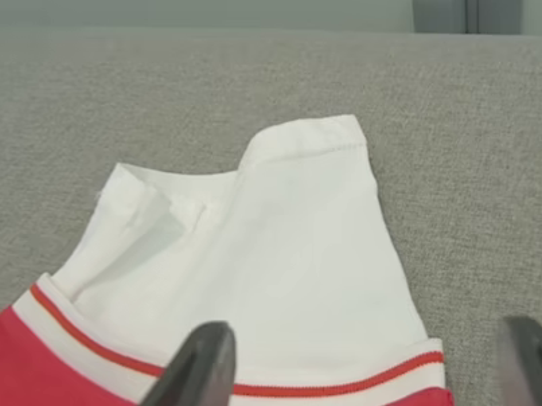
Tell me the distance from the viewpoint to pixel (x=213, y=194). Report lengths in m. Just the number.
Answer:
0.265
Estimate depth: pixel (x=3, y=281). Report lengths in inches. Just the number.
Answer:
10.6
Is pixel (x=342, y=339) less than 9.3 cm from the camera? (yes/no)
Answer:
no
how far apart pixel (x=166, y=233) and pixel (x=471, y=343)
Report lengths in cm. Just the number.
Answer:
11.9
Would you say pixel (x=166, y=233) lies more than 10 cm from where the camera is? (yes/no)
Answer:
yes
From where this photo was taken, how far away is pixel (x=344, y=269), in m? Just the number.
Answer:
0.220
